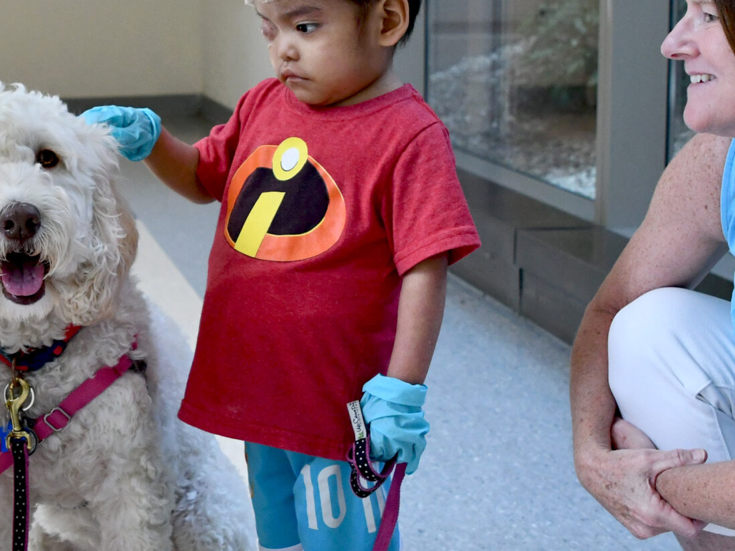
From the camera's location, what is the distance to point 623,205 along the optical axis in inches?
147

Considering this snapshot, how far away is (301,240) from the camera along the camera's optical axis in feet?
5.74

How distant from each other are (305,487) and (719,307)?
0.55 metres

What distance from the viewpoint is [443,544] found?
2356mm

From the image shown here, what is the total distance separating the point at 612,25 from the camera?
3.72 meters

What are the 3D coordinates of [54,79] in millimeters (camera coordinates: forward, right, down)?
(8642, -1938, -1222)

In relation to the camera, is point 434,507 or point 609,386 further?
point 434,507

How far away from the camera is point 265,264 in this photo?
5.79 feet

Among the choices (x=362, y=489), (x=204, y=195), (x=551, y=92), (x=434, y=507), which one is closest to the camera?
(x=362, y=489)

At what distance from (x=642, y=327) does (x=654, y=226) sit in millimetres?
157

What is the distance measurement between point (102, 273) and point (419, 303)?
0.37 m

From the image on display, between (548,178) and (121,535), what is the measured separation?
2.70 meters

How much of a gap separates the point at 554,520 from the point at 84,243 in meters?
1.15

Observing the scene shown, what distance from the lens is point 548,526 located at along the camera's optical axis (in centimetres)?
243

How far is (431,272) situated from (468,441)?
3.99 feet

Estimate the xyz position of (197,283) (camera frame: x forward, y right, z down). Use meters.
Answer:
(4.12, -0.50, 0.02)

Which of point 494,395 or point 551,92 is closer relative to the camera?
point 494,395

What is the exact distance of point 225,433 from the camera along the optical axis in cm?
178

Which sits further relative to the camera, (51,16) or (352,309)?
(51,16)

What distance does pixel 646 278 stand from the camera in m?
1.85

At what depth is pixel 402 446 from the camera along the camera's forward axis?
63.6 inches

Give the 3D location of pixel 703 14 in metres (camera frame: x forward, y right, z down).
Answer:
(1.53, 0.34, -0.27)

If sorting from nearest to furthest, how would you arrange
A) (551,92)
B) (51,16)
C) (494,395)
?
1. (494,395)
2. (551,92)
3. (51,16)
